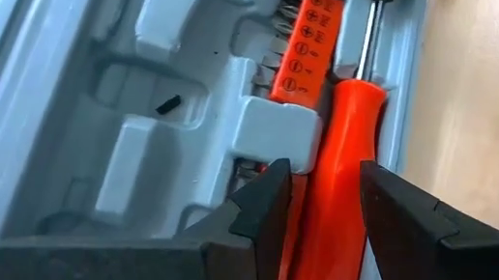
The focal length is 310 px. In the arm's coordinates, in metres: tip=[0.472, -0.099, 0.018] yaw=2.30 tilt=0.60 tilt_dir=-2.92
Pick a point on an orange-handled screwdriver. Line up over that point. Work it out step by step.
Orange-handled screwdriver: at (334, 154)
Going straight down, the gripper lands at: (320, 171)
Gap right in the image ~ 0.005 m
Gap up in the image ~ 0.007 m
Image right, in the arm's axes = (cos(yaw), sin(yaw)) = (cos(2.30), sin(2.30)) = (-0.666, 0.746)
Image up, in the arm's axes = (-sin(yaw), cos(yaw)) = (-0.746, -0.666)
Move = gap right * image right + gap up * image up = 0.005 * (-0.666, 0.746) + 0.007 * (-0.746, -0.666) = (-0.009, -0.001) m
Goal = tip + move = (0.472, -0.099) + (-0.009, -0.001) = (0.463, -0.100) m
Distance to move = sqrt((-0.009)**2 + (-0.001)**2) = 0.009 m
Lined up before the move (within 0.02 m)? 0.009 < 0.02, so yes
